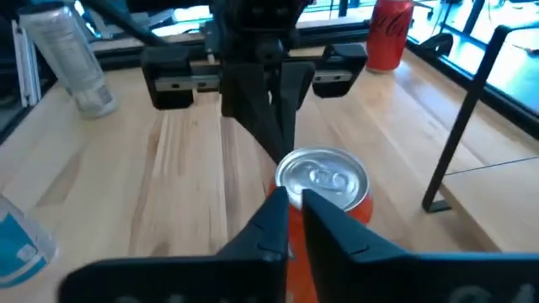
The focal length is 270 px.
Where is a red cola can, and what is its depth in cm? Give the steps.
Location: (392, 13)
Opposite edges: (370, 31), (406, 38)
Size in the image = √((406 - 370)² + (38 - 31)²) = 37 px
Physical size ≈ 6.1 cm
Distance = focal length · physical size / size in the image = 270 · 6.1 / 37 = 44.5 cm
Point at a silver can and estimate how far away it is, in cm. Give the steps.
Location: (51, 25)
Opposite edges: (52, 68), (88, 44)
Size in the image = √((88 - 52)² + (68 - 44)²) = 43 px
Physical size ≈ 5.9 cm
Distance = focal length · physical size / size in the image = 270 · 5.9 / 43 = 37.0 cm
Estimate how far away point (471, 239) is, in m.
0.26
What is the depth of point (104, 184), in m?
0.33
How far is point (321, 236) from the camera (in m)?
0.07
